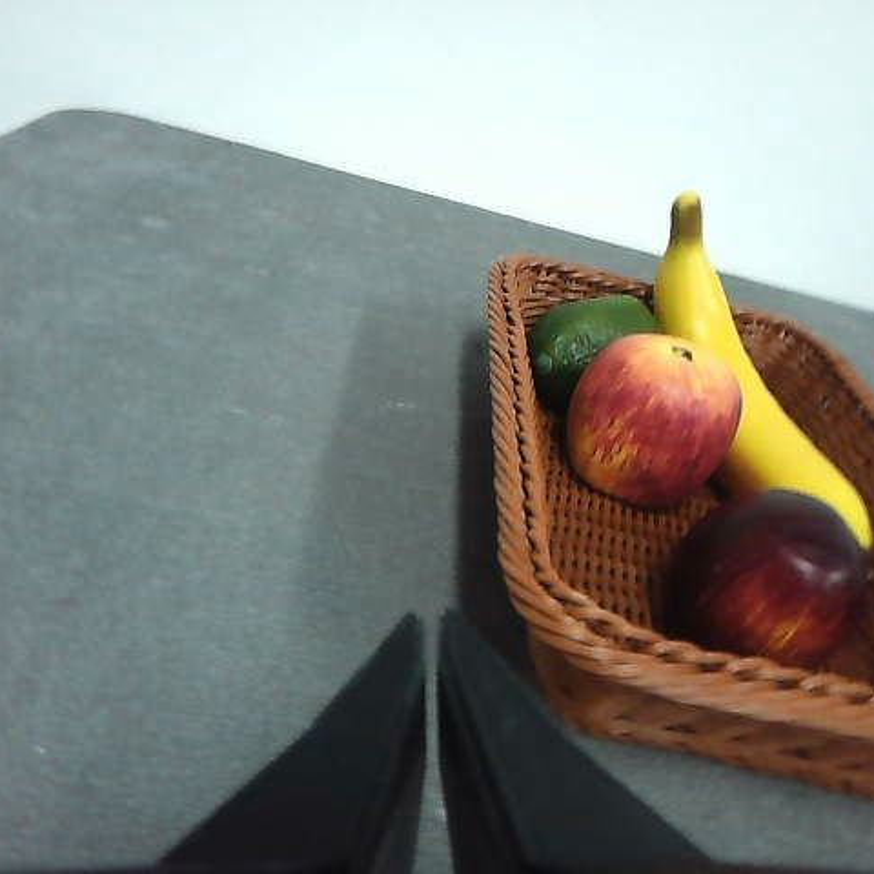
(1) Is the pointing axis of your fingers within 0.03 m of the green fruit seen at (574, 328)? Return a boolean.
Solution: False
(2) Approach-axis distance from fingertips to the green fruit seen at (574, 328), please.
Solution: About 0.282 m, forward only.
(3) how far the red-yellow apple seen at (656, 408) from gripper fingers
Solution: The red-yellow apple seen at (656, 408) is 0.226 m away.
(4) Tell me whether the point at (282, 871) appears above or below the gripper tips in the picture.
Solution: In the picture, the point at (282, 871) is below the gripper tips.
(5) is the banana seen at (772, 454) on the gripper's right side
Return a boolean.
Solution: True
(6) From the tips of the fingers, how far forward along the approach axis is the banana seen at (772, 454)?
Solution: About 0.230 m, forward only.
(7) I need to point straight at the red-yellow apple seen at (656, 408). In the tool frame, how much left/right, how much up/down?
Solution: The sideways and vertical offset from the gripper's axis to the red-yellow apple seen at (656, 408) is 0.088 m right and 0.033 m down.
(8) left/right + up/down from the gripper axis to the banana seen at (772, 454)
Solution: In the gripper frame, pointing the fingers straight at the banana seen at (772, 454) calls for a shift of 0.147 m right and 0.062 m down.
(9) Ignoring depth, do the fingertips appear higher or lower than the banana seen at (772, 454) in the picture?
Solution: In the picture, the fingertips appear lower than the banana seen at (772, 454).
